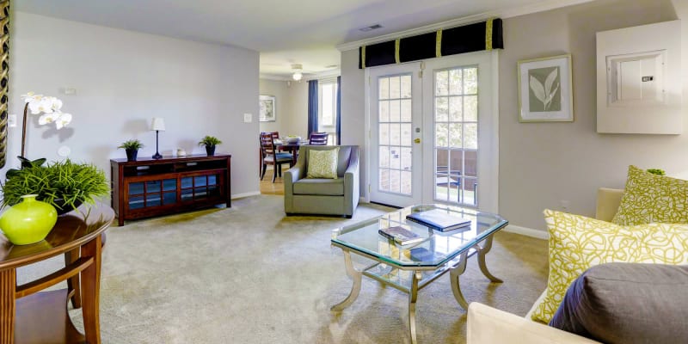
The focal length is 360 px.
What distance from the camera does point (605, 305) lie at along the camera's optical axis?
0.67m

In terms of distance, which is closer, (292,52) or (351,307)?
(351,307)

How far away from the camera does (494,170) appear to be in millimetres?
3777

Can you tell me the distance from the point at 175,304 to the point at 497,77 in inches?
137

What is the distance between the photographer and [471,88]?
3.90 meters

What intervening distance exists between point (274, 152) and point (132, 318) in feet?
16.3

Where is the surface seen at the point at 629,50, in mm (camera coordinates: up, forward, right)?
(955, 2818, 2244)

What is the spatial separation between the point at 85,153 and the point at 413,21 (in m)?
3.94

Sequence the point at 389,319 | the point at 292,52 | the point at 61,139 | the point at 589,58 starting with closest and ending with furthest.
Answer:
the point at 389,319 < the point at 589,58 < the point at 61,139 < the point at 292,52

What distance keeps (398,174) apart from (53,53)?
13.5 ft

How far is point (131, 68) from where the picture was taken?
4332 mm

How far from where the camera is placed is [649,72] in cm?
275

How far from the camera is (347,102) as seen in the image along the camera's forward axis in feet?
16.9

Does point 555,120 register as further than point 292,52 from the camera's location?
No

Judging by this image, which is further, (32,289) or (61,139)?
(61,139)

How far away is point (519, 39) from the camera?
3.50 m

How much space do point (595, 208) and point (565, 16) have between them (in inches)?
67.8

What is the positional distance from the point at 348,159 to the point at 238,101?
6.40 feet

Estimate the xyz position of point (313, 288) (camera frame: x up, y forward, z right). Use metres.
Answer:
(-0.77, 2.39, -0.20)

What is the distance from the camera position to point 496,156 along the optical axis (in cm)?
375

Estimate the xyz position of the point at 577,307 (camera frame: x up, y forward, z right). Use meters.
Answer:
(-0.28, 0.74, 0.48)

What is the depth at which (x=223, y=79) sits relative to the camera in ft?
16.9

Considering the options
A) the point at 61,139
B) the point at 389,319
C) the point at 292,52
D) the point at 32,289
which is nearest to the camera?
the point at 32,289
